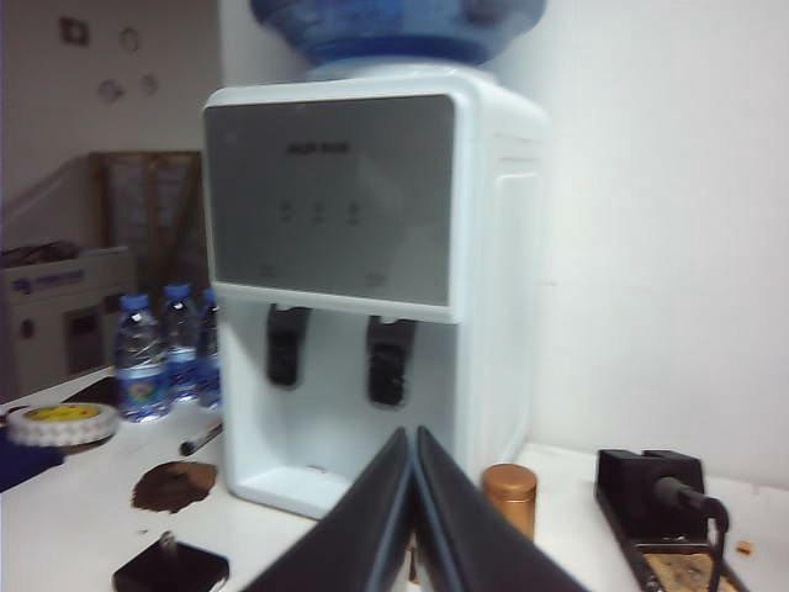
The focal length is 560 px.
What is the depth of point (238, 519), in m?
0.53
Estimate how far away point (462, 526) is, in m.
0.07
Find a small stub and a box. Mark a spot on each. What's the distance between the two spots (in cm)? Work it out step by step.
Small stub: pixel (167, 542), depth ≈ 45.7 cm
Box: pixel (170, 570), depth ≈ 43.1 cm
Offset across the image ≈ 1.7 cm
Depth offset = 45.7 − 43.1 = 2.6 cm
Total distance = √(offset across the image² + depth offset²) = √(1.7² + 2.6²) = 3.1 cm
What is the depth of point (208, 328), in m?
0.77
